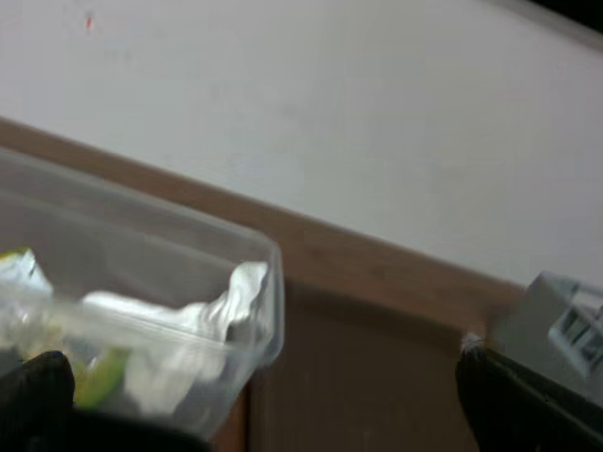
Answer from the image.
camera to the surface at x=329, y=237 distance pls
[millimeters] Return JSON.
Answer: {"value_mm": 608}
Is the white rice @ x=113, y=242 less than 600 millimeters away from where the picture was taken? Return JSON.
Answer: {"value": null}
The tub @ x=228, y=269: less than 200 millimeters from camera? Return JSON.
Answer: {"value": false}
